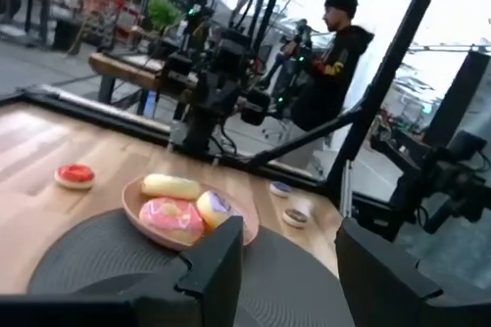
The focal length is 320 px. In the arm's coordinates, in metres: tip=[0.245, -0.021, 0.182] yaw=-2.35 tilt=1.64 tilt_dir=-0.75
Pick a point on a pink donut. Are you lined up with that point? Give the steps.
Pink donut: at (170, 214)
Going straight down, the gripper lands: below the picture
Error right in the picture ≈ -0.089 m
Error up in the picture ≈ 0.264 m
Picture right, in the arm's axes = (cos(yaw), sin(yaw)) = (cos(-2.35), sin(-2.35)) = (-0.703, -0.711)
Picture up, in the arm's axes = (-sin(yaw), cos(yaw)) = (0.711, -0.703)
Move = error right × picture right + error up × picture up = -0.089 × (-0.703, -0.711) + 0.264 × (0.711, -0.703) = (0.250, -0.122) m
Goal = tip + move = (0.245, -0.021) + (0.250, -0.122) = (0.495, -0.143) m
Length of the move = √(0.250² + (-0.122)²) = 0.278 m
Lined up (within 0.02 m)? 0.278 ≥ 0.02, so no
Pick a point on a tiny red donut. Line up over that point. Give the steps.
Tiny red donut: at (75, 172)
Going straight down, the gripper lands: below the picture
Error right in the picture ≈ -0.241 m
Error up in the picture ≈ 0.324 m
Picture right, in the arm's axes = (cos(yaw), sin(yaw)) = (cos(-2.35), sin(-2.35)) = (-0.703, -0.711)
Picture up, in the arm's axes = (-sin(yaw), cos(yaw)) = (0.711, -0.703)
Move = error right × picture right + error up × picture up = -0.241 × (-0.703, -0.711) + 0.324 × (0.711, -0.703) = (0.400, -0.056) m
Goal = tip + move = (0.245, -0.021) + (0.400, -0.056) = (0.645, -0.077) m
Length of the move = √(0.400² + (-0.056)²) = 0.404 m
Already lined up (within 0.02 m)? 0.404 ≥ 0.02, so no
